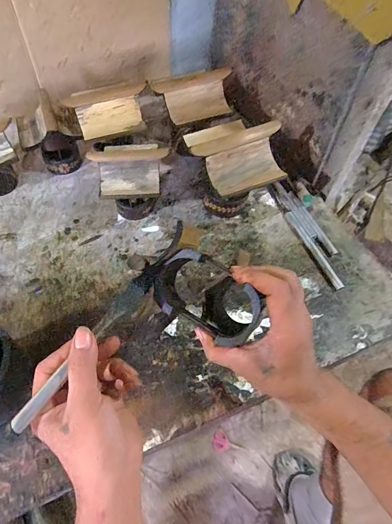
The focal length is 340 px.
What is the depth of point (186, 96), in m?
0.603
